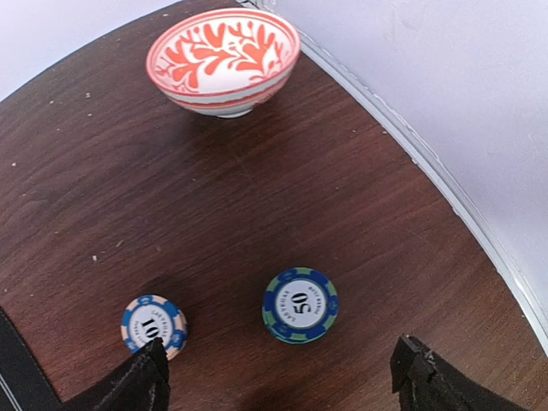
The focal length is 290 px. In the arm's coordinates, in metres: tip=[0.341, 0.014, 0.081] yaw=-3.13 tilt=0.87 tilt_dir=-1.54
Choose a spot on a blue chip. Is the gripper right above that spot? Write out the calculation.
Blue chip: pixel (301, 299)
Going straight down, the gripper lands at: (285, 350)
Error right in the picture ≈ 0.009 m
Error up in the picture ≈ 0.028 m
Picture right, in the arm's axes = (cos(yaw), sin(yaw)) = (cos(-3.13), sin(-3.13)) = (-1.000, -0.012)
Picture up, in the arm's axes = (-sin(yaw), cos(yaw)) = (0.012, -1.000)
Move = error right * picture right + error up * picture up = 0.009 * (-1.000, -0.012) + 0.028 * (0.012, -1.000) = (-0.009, -0.028) m
Target = tip + move = (0.341, 0.014) + (-0.009, -0.028) = (0.332, -0.014) m
Length of the move = sqrt((-0.009)^2 + (-0.028)^2) = 0.029 m
Lined up (within 0.02 m)? 0.029 >= 0.02, so no
